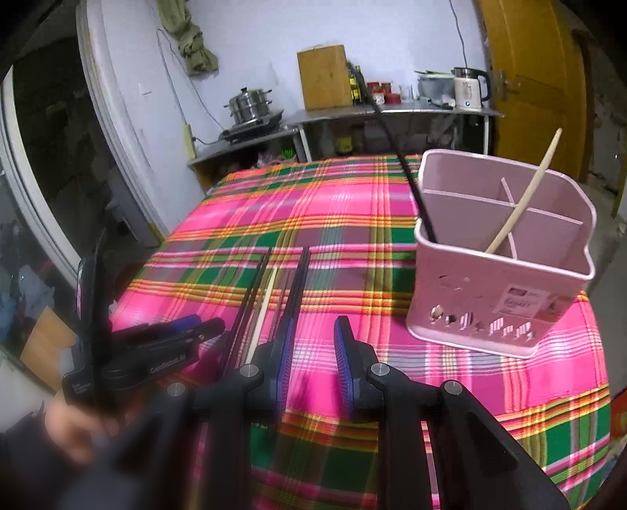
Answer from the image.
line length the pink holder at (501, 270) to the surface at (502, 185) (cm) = 8.8
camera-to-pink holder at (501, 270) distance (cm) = 11.5
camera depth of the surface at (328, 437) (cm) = 15.6
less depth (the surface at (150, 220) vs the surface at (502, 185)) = surface at (502, 185)
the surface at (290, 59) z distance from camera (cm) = 115.0
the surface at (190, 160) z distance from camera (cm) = 126.2
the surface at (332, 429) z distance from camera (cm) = 16.0
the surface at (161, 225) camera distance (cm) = 125.1
